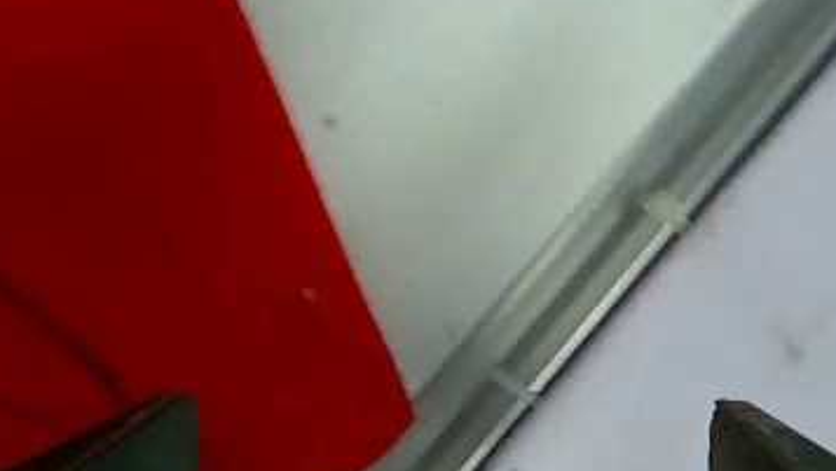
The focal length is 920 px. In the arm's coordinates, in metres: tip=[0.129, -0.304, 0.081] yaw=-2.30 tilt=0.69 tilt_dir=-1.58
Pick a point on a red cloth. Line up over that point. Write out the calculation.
Red cloth: pixel (38, 214)
Where the gripper would land: (301, 281)
Offset right in the picture ≈ -0.049 m
Offset up in the picture ≈ 0.025 m
Picture right, in the arm's axes = (cos(yaw), sin(yaw)) = (cos(-2.30), sin(-2.30)) = (-0.666, -0.746)
Picture up, in the arm's axes = (-sin(yaw), cos(yaw)) = (0.746, -0.666)
Move = offset right × picture right + offset up × picture up = -0.049 × (-0.666, -0.746) + 0.025 × (0.746, -0.666) = (0.051, 0.020) m
Target = tip + move = (0.129, -0.304) + (0.051, 0.020) = (0.180, -0.284) m
Distance to move = √(0.051² + 0.020²) = 0.055 m
Lined up to begin with (within 0.02 m)? 0.055 ≥ 0.02, so no
